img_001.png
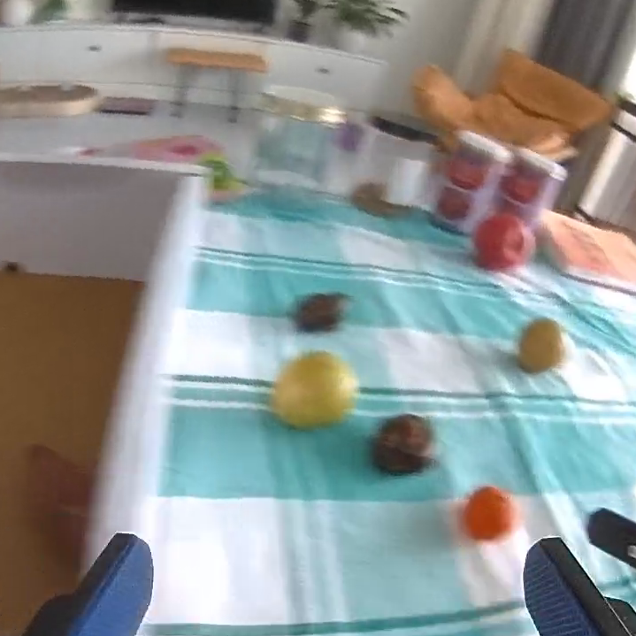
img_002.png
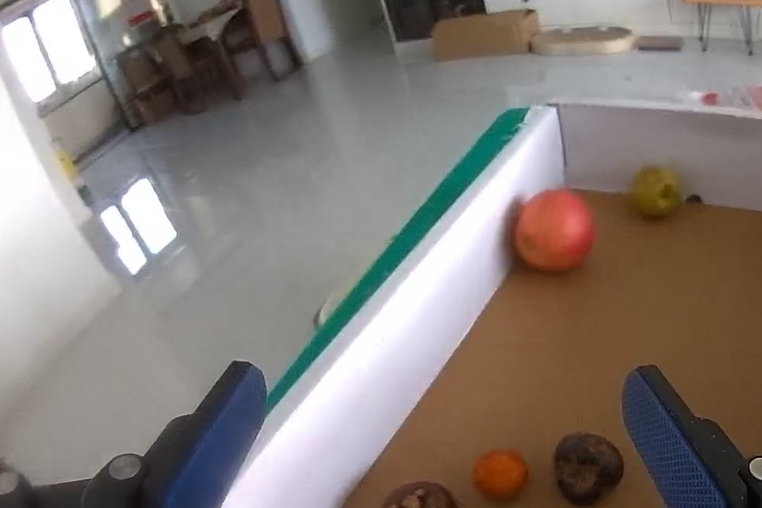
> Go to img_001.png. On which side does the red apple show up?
right
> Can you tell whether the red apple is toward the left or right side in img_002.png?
right
